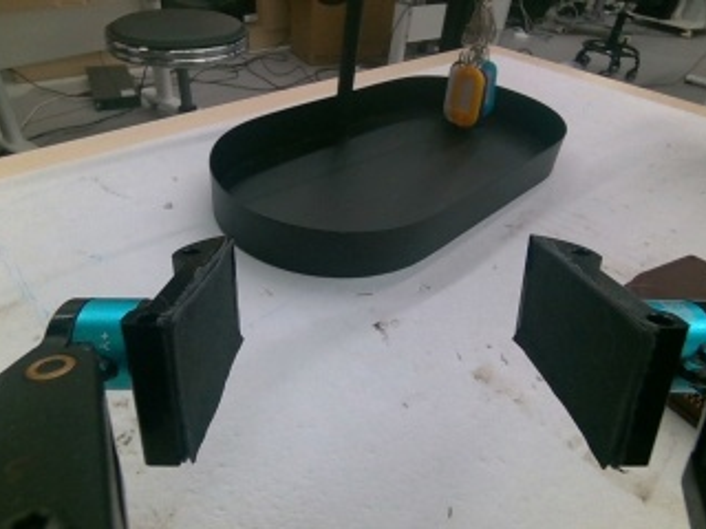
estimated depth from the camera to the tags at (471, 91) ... 392 mm.
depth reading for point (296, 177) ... 331 mm.
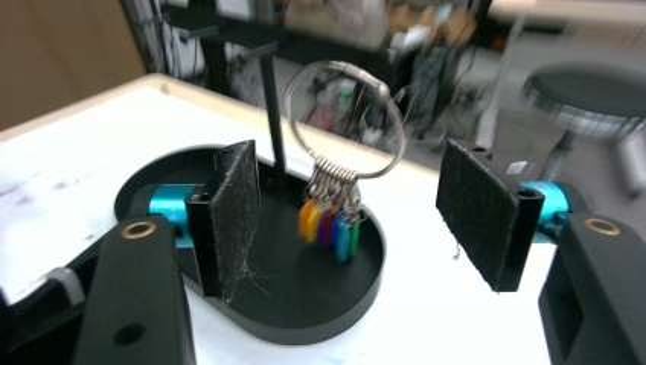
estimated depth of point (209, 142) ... 492 mm.
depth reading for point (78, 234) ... 348 mm.
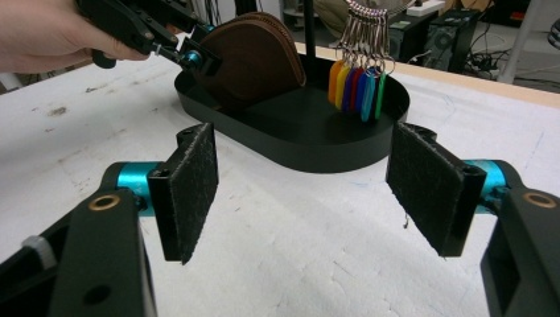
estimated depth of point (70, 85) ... 486 mm.
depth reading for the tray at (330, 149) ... 222 mm.
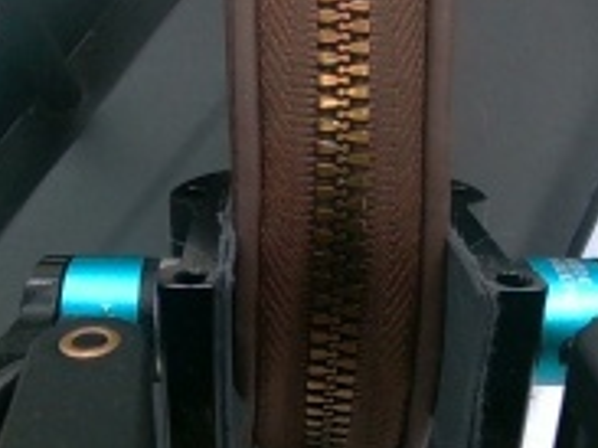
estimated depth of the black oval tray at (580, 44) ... 193 mm.
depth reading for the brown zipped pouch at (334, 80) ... 79 mm.
